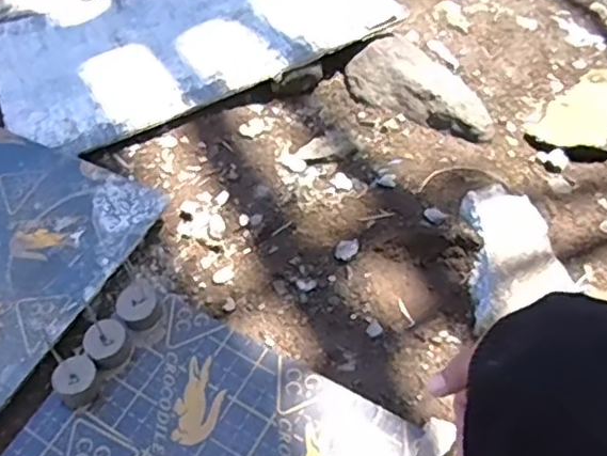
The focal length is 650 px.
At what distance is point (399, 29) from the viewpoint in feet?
4.095

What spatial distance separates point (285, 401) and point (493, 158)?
0.522 metres

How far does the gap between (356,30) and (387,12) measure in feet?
0.211

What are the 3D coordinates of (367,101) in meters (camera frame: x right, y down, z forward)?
(0.107, -0.211, 1.087)

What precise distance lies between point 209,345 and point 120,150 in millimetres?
414

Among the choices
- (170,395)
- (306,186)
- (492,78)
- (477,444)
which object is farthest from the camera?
(492,78)

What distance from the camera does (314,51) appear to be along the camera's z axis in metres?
1.111

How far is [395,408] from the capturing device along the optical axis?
0.828m

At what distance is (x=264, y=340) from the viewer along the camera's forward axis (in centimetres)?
87.9

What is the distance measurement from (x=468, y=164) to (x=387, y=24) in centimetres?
29.7

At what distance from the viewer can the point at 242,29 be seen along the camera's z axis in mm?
1185

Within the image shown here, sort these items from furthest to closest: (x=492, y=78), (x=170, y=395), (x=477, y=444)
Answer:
(x=492, y=78) → (x=170, y=395) → (x=477, y=444)

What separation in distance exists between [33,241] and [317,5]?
65.0 cm

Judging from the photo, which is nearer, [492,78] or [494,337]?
[494,337]

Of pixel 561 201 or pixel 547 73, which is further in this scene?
pixel 547 73

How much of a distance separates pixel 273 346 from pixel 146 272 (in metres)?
0.225

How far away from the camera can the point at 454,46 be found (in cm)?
121.5

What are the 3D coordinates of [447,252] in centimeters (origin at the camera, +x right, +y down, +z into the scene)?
(20.4, 3.5, 93.3)

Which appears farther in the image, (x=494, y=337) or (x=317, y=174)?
(x=317, y=174)

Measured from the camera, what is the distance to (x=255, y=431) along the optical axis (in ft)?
2.516

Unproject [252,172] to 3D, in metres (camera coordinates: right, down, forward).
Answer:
(-0.082, -0.089, 1.032)

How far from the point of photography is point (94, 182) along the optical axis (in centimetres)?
100.0

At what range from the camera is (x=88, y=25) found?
4.123 ft
